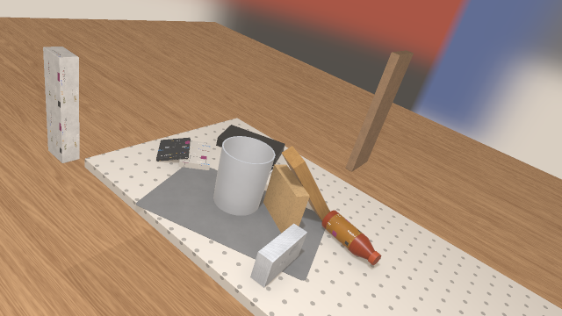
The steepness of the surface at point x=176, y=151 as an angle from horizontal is 16°.
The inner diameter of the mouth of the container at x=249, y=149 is 0.118 meters.
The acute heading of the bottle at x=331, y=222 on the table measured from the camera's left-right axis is 50°.
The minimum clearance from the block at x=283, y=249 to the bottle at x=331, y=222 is 0.112 meters.
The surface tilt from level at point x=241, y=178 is 88°.
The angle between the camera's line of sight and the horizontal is 28°.
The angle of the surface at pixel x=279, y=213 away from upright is 0°.
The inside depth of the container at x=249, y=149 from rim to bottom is 0.148 meters.
